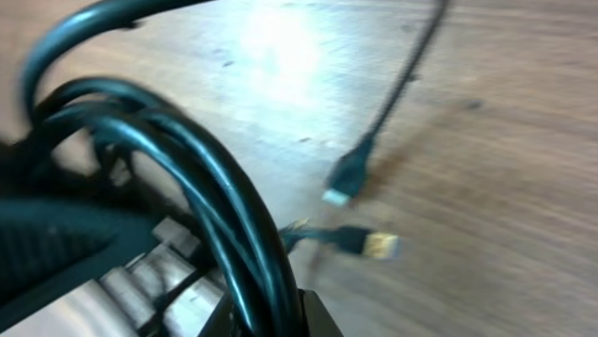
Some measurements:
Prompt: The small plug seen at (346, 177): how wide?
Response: About 0.9 inches across.

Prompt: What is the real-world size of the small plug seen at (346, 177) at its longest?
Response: Looks like 2.1 inches.

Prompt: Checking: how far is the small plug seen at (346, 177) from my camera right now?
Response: It's roughly 10.5 inches from the lens.

